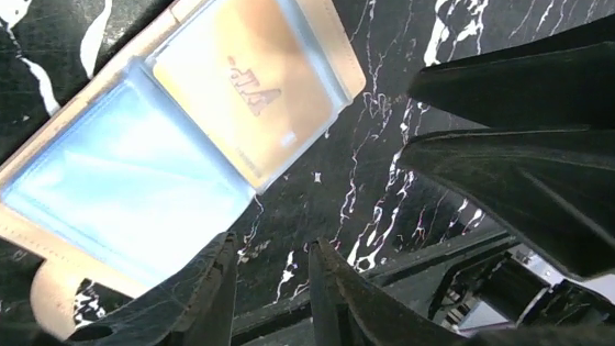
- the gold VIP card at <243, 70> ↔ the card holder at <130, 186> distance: 3 inches
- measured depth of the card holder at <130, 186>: 8 inches
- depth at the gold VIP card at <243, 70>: 8 inches
